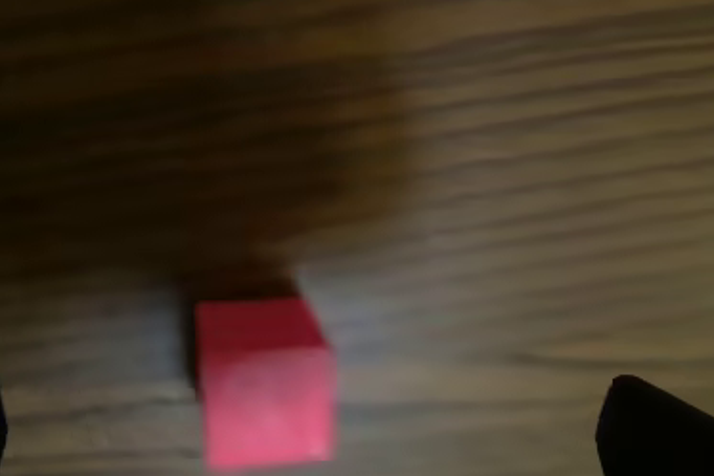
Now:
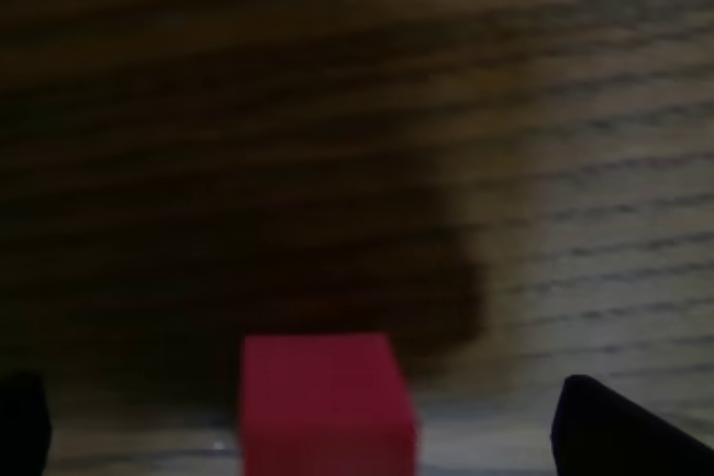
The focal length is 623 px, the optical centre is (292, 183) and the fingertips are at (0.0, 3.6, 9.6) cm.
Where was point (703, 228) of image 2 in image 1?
[530, 211]
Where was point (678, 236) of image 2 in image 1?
[513, 217]
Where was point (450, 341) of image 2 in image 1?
[352, 303]
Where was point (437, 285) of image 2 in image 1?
[339, 261]
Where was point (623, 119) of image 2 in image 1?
[468, 130]
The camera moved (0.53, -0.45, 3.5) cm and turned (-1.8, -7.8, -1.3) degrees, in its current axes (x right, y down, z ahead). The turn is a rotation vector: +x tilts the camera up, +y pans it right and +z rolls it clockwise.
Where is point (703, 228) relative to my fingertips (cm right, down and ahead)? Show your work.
Match in image 1: (530, 211)
Lens distortion: small
With the camera's turn undone = (530, 211) rotated by (1.8, 7.8, 1.3) degrees = (632, 199)
Parallax in x = 632 - 703 = -71 px
Pixels from centre = 632 - 292 = 340 px
Depth = (focal length * move right - pixels from centre * move ahead) / parallax = (623 * 0.53 - 340 * 3.5) / (-71) = (330.19 - 1190) / (-71) = -859.81 / (-71) = 12.1 cm
Right of the camera = (x - centre x) * depth / focal length = (703 - 292) * 12.1 / 623 = 8.0 cm
Down from the camera = (y - centre y) * depth / focal length = (228 - 183) * 12.1 / 623 = 0.9 cm
From the fingertips = (right, down, depth) - fingertips = (8.0, 0.9, 12.1) - (0.0, 3.6, 9.6) = (8.0, -2.7, 2.5) cm
If I closed now, would that point be between the fingertips? no
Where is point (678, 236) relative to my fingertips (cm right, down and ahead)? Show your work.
Match in image 1: (513, 217)
Lens distortion: small
With the camera's turn undone = (513, 217) rotated by (1.8, 7.8, 1.3) degrees = (613, 205)
Parallax in x = 613 - 678 = -65 px
Pixels from centre = 613 - 292 = 321 px
Depth = (focal length * move right - pixels from centre * move ahead) / parallax = (623 * 0.53 - 321 * 3.5) / (-65) = (330.19 - 1123.5) / (-65) = -793.31 / (-65) = 12.2 cm
Right of the camera = (x - centre x) * depth / focal length = (678 - 292) * 12.2 / 623 = 7.6 cm
Down from the camera = (y - centre y) * depth / focal length = (236 - 183) * 12.2 / 623 = 1.0 cm
From the fingertips = (right, down, depth) - fingertips = (7.6, 1.0, 12.2) - (0.0, 3.6, 9.6) = (7.6, -2.6, 2.6) cm
If I closed now, would that point be between the fingertips? no
